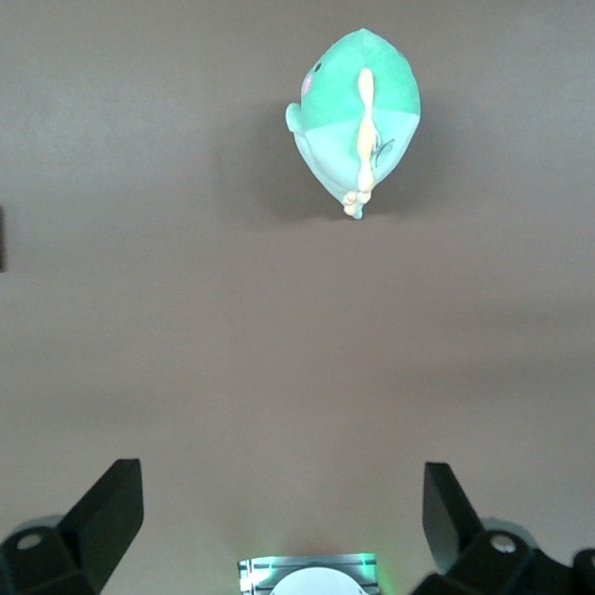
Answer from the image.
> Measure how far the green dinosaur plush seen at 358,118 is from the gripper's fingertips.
29.9cm
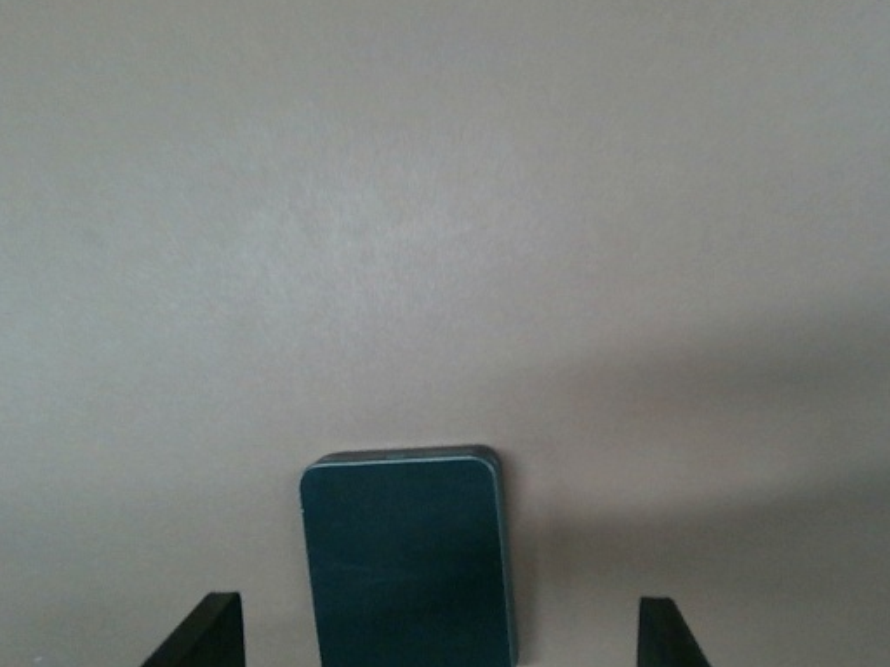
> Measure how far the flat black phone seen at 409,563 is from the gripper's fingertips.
7.5cm
